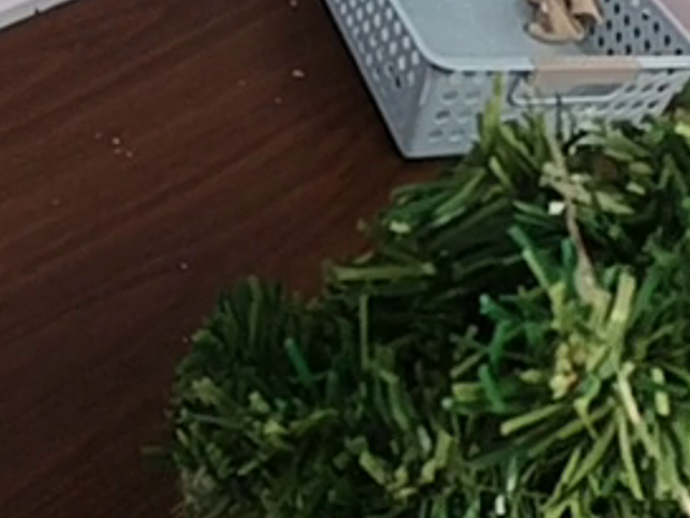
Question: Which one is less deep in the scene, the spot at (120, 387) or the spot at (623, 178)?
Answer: The spot at (623, 178).

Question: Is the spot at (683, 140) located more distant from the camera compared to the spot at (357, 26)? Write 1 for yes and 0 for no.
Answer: 0

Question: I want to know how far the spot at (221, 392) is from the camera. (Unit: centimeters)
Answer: 16.8 centimeters.

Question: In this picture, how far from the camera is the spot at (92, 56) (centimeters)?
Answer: 53.0 centimeters.

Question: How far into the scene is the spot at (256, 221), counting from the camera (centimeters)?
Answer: 46.5 centimeters.

